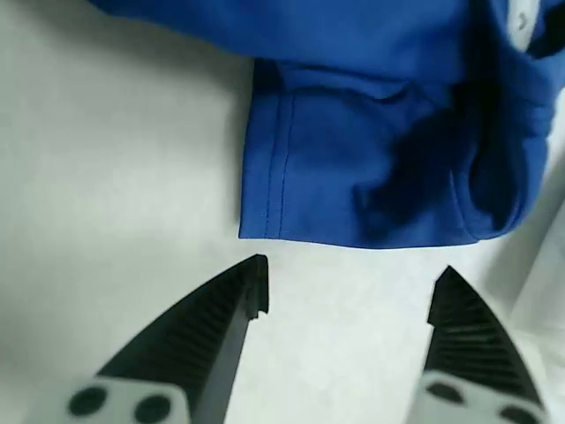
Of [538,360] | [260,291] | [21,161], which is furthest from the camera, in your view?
[538,360]

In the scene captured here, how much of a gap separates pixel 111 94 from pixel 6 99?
1.59 inches

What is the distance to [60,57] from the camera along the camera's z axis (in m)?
0.153

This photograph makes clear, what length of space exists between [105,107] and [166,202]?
0.044m

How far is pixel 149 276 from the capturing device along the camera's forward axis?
0.172 metres

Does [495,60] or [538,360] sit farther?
[538,360]

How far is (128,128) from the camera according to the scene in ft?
0.524

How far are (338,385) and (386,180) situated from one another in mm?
99

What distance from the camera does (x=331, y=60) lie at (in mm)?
126

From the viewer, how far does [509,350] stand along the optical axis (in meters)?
0.089

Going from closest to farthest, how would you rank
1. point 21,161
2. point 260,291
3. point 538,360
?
point 260,291, point 21,161, point 538,360

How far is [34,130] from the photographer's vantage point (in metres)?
0.157

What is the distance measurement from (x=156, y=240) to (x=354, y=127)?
95mm

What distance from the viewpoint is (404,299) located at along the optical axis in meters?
0.182

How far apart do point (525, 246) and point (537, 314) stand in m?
0.033

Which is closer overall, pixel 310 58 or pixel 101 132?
pixel 310 58

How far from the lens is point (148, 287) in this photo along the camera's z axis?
172 millimetres

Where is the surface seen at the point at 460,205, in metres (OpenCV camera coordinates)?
(0.064, -0.003, 0.151)

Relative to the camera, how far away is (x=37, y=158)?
159 millimetres

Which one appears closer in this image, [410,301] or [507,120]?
[507,120]

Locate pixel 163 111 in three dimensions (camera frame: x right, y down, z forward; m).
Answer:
(-0.051, -0.040, 0.160)

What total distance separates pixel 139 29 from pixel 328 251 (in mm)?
117

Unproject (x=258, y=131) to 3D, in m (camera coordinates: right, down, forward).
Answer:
(-0.013, -0.032, 0.157)
